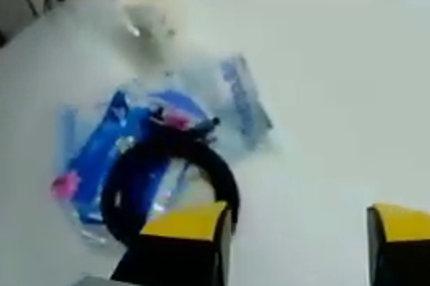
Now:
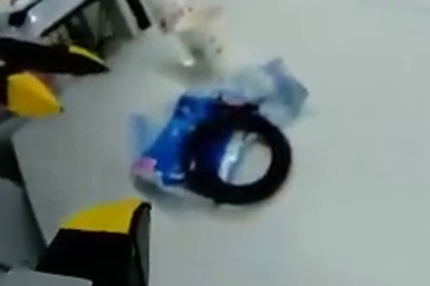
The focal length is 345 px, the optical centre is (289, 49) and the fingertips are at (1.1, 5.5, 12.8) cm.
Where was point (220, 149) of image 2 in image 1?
[153, 184]
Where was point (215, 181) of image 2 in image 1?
[143, 228]
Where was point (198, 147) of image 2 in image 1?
[125, 177]
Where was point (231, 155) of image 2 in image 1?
[167, 192]
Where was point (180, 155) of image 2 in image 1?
[104, 183]
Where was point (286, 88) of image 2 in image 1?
[245, 109]
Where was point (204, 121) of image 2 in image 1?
[137, 140]
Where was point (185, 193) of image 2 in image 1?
[106, 239]
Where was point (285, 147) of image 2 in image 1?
[231, 189]
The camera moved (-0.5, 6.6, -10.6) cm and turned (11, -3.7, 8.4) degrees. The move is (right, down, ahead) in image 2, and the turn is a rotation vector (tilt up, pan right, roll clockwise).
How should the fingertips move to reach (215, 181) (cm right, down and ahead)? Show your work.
In image 1: (143, 228)
Lens distortion: too large to triangulate
Depth by eye ≈ 29.2 cm
Right of the camera ≈ -6.7 cm
Down from the camera ≈ 12.1 cm
Offset = (right, down, depth) − fingertips = (-6.7, 12.1, 29.2) − (1.1, 5.5, 12.8) = (-7.8, 6.6, 16.4) cm
Between the fingers? no
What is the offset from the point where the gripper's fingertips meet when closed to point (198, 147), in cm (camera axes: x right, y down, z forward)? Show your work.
In image 1: (125, 177)
Lens distortion: too large to triangulate
Depth by eye ≈ 32.4 cm
Right of the camera ≈ -9.0 cm
Down from the camera ≈ 9.8 cm
Offset = (right, down, depth) − fingertips = (-9.0, 9.8, 32.4) − (1.1, 5.5, 12.8) = (-10.1, 4.3, 19.6) cm
Between the fingers? no
